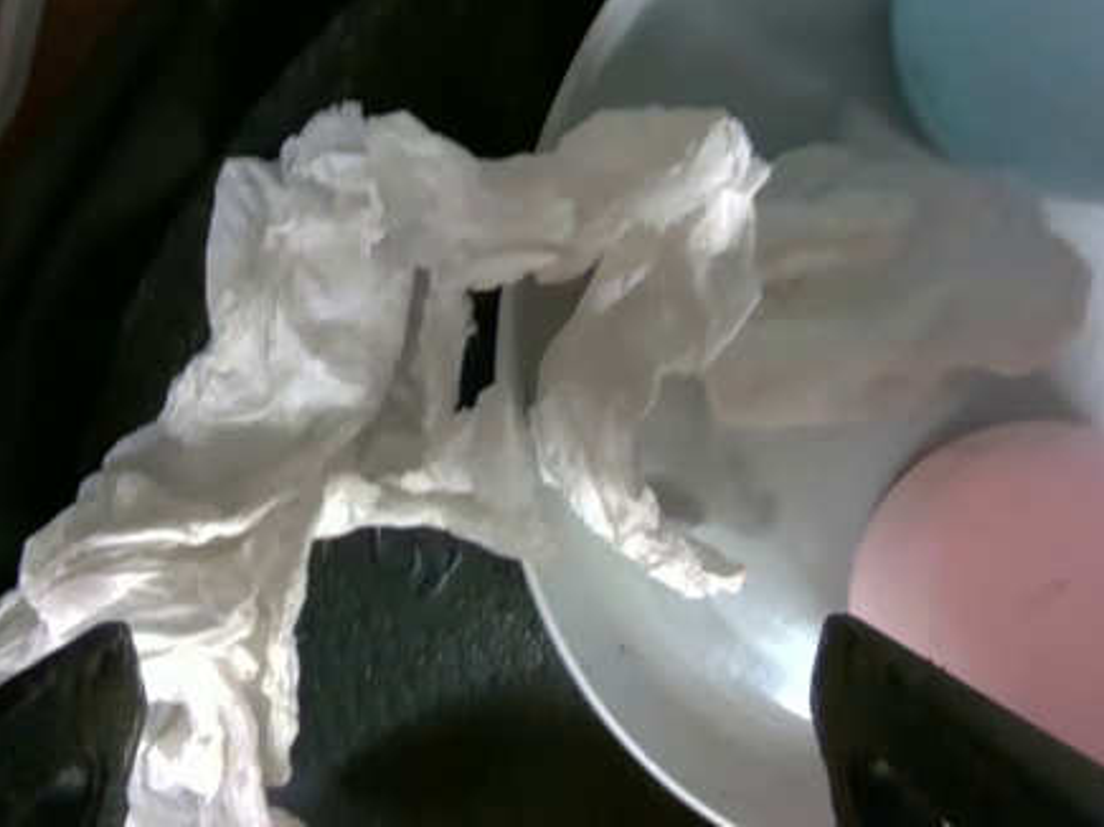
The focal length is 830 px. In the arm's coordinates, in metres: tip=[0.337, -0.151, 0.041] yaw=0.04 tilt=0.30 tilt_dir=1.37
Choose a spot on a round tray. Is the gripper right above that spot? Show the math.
Round tray: at (153, 196)
Going straight down, the gripper lands at: (458, 522)
Offset right in the picture ≈ -0.046 m
Offset up in the picture ≈ 0.054 m
Picture right, in the arm's axes = (cos(yaw), sin(yaw)) = (cos(0.04), sin(0.04)) = (0.999, 0.040)
Picture up, in the arm's axes = (-sin(yaw), cos(yaw)) = (-0.040, 0.999)
Move = offset right · picture right + offset up · picture up = -0.046 · (0.999, 0.040) + 0.054 · (-0.040, 0.999) = (-0.048, 0.052) m
Target = tip + move = (0.337, -0.151) + (-0.048, 0.052) = (0.289, -0.099) m
Length of the move = √((-0.048)² + 0.052²) = 0.071 m
Lined up (within 0.02 m)? 0.071 ≥ 0.02, so no
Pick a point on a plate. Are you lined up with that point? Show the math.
Plate: at (737, 625)
Going straight down, the gripper lands at: (458, 522)
Offset right in the picture ≈ 0.050 m
Offset up in the picture ≈ -0.020 m
Picture right, in the arm's axes = (cos(yaw), sin(yaw)) = (cos(0.04), sin(0.04)) = (0.999, 0.040)
Picture up, in the arm's axes = (-sin(yaw), cos(yaw)) = (-0.040, 0.999)
Move = offset right · picture right + offset up · picture up = 0.050 · (0.999, 0.040) + (-0.020) · (-0.040, 0.999) = (0.051, -0.018) m
Target = tip + move = (0.337, -0.151) + (0.051, -0.018) = (0.388, -0.169) m
Length of the move = √(0.051² + (-0.018)²) = 0.054 m
Lined up (within 0.02 m)? 0.054 ≥ 0.02, so no
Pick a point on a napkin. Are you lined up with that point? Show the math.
Napkin: at (407, 346)
Going straight down, the gripper lands at: (458, 522)
Offset right in the picture ≈ -0.008 m
Offset up in the picture ≈ 0.033 m
Picture right, in the arm's axes = (cos(yaw), sin(yaw)) = (cos(0.04), sin(0.04)) = (0.999, 0.040)
Picture up, in the arm's axes = (-sin(yaw), cos(yaw)) = (-0.040, 0.999)
Move = offset right · picture right + offset up · picture up = -0.008 · (0.999, 0.040) + 0.033 · (-0.040, 0.999) = (-0.009, 0.033) m
Target = tip + move = (0.337, -0.151) + (-0.009, 0.033) = (0.328, -0.118) m
Length of the move = √((-0.009)² + 0.033²) = 0.034 m
Lined up (within 0.02 m)? 0.034 ≥ 0.02, so no
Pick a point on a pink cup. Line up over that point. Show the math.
Pink cup: at (1092, 599)
Going straight down, the gripper lands at: (458, 522)
Offset right in the picture ≈ 0.072 m
Offset up in the picture ≈ 0.007 m (as if seen from straight overhead; perspective puts the point's pixel below the landing spot)
Picture right, in the arm's axes = (cos(yaw), sin(yaw)) = (cos(0.04), sin(0.04)) = (0.999, 0.040)
Picture up, in the arm's axes = (-sin(yaw), cos(yaw)) = (-0.040, 0.999)
Move = offset right · picture right + offset up · picture up = 0.072 · (0.999, 0.040) + 0.007 · (-0.040, 0.999) = (0.072, 0.010) m
Target = tip + move = (0.337, -0.151) + (0.072, 0.010) = (0.409, -0.141) m
Length of the move = √(0.072² + 0.010²) = 0.073 m
Already lined up (within 0.02 m)? 0.073 ≥ 0.02, so no
